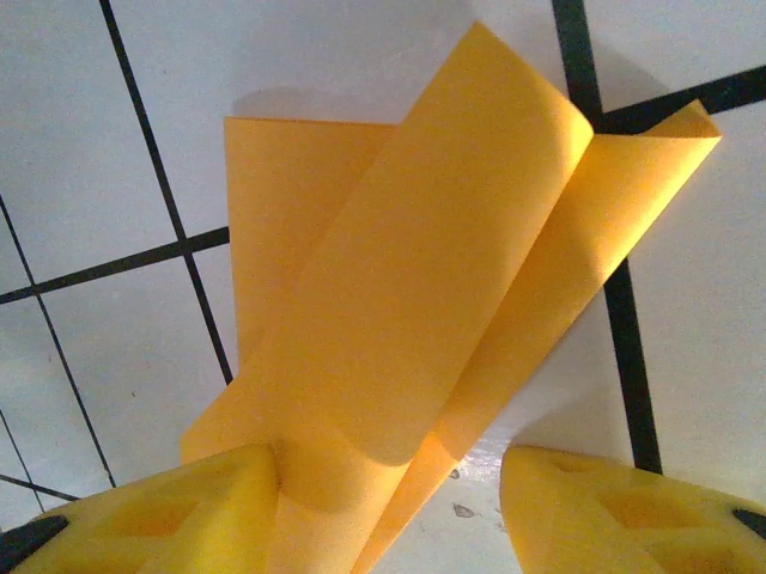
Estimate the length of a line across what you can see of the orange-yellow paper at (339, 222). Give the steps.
Physical size ~ 7.9 cm
Edges: (226, 132), (528, 374)
Apparent size = sqrt((528 - 226)**2 + (374 - 132)**2) = 387 px
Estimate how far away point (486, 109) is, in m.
0.069
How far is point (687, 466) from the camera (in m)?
0.073
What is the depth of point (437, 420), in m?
0.091
